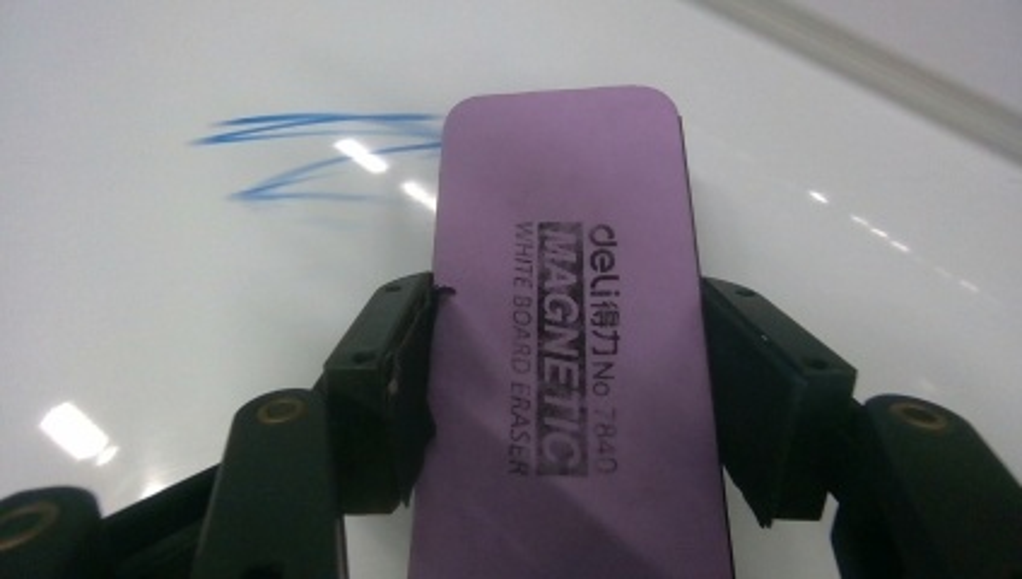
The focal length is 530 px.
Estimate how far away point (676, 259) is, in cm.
8.6
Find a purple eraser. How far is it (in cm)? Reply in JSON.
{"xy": [570, 490], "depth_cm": 7.7}
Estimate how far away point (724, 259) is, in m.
0.137
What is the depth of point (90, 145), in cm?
14.1
